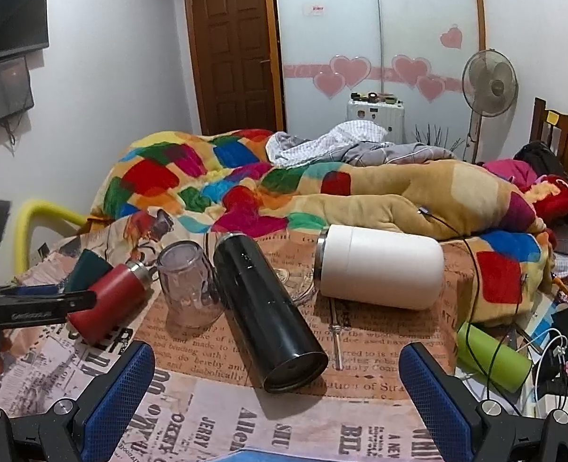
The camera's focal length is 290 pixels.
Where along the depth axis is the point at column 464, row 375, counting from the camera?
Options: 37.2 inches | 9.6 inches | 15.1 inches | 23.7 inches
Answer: 15.1 inches
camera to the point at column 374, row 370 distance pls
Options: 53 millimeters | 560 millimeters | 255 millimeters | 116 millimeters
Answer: 255 millimeters
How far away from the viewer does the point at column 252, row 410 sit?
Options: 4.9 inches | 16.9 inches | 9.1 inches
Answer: 9.1 inches
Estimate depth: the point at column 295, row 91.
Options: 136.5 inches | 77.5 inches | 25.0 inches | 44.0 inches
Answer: 77.5 inches
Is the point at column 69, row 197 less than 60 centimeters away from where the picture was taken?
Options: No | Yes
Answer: No
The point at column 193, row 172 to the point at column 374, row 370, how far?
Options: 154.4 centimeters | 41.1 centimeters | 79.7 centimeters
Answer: 79.7 centimeters
